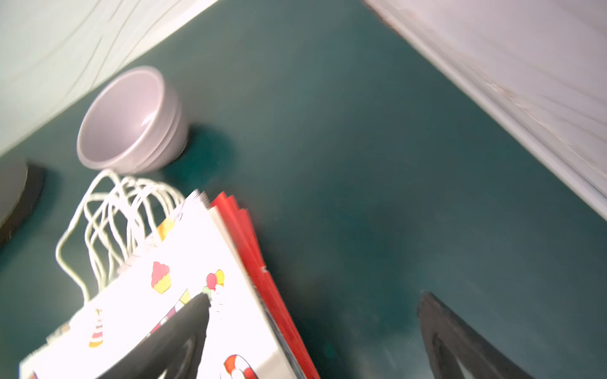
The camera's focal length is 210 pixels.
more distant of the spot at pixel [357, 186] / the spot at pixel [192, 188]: spot at pixel [192, 188]
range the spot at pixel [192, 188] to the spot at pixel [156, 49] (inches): 11.9
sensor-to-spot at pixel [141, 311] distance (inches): 7.1
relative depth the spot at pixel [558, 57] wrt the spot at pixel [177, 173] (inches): -3.2
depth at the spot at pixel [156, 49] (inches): 15.1
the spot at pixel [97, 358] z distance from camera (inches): 7.0
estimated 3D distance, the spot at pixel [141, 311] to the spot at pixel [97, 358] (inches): 1.9
